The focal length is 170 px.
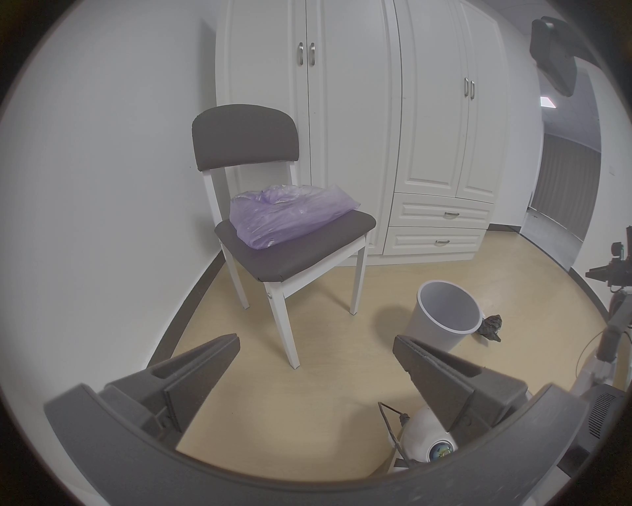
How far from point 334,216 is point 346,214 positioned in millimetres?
63

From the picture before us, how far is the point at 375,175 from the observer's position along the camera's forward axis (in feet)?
2.348

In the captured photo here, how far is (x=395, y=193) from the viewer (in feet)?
2.497

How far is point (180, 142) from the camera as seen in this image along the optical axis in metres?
0.599

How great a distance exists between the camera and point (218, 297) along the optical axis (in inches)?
31.41

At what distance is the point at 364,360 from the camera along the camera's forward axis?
534 mm

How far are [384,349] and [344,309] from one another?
0.247 metres

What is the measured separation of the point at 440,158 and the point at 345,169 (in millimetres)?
494

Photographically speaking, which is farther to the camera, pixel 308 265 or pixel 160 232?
pixel 160 232

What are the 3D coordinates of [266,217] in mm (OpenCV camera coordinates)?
(-94, -69, 316)

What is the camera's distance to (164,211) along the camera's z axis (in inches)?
22.02

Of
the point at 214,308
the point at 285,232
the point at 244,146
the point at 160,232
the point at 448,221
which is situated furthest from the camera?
the point at 448,221

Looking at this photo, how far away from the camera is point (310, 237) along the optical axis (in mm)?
366

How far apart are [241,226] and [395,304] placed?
73.8cm

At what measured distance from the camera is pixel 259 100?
533 mm

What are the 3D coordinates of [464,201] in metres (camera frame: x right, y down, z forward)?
(0.862, -0.300, 0.765)

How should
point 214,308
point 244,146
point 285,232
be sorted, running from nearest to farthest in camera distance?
1. point 285,232
2. point 244,146
3. point 214,308

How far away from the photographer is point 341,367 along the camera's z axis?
1.704 feet

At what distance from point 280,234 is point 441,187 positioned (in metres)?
0.893

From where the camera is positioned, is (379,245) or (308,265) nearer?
(308,265)

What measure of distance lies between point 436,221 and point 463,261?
1.605 ft

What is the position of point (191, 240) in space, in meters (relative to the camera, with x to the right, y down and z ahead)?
(-0.624, -0.065, 0.743)
